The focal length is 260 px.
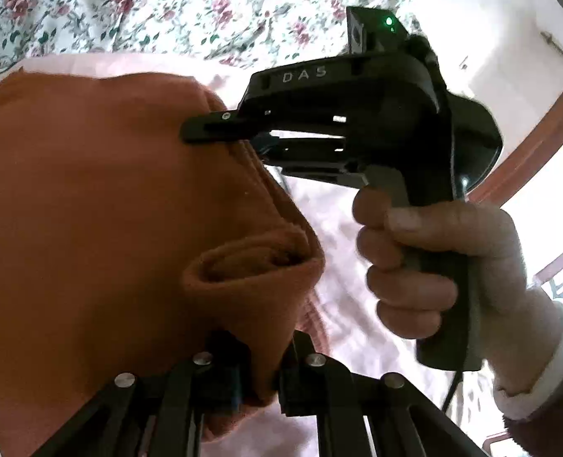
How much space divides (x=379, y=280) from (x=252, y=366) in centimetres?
6.7

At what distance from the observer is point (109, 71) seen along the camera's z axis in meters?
0.213

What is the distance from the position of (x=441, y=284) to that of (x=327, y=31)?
0.473 meters

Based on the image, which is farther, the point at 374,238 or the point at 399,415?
the point at 374,238

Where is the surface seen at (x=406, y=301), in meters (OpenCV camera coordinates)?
(0.054, 0.031, 0.098)

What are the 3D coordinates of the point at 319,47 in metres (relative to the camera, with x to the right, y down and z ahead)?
(0.077, -0.335, 0.387)

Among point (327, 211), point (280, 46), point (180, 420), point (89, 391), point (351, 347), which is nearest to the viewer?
point (180, 420)

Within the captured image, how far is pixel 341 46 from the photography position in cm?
40.2

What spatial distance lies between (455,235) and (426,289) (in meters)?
0.027

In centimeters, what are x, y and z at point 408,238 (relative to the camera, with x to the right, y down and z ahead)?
(5.0, 0.3, 9.3)

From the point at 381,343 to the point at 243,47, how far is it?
1.455 ft

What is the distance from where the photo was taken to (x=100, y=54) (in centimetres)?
20.9

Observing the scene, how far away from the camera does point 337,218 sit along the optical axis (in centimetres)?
29.8

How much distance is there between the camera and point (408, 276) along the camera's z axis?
9.9cm

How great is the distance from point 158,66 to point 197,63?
6.6 centimetres

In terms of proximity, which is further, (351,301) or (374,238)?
(351,301)

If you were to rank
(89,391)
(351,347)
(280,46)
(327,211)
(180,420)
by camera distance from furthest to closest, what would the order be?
(280,46) → (327,211) → (351,347) → (89,391) → (180,420)

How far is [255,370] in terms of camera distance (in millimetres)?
78

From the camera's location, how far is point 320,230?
0.272m

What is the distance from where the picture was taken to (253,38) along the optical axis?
323mm

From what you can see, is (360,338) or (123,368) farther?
(360,338)

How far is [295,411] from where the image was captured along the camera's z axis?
0.199 feet

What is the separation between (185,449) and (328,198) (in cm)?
29.4
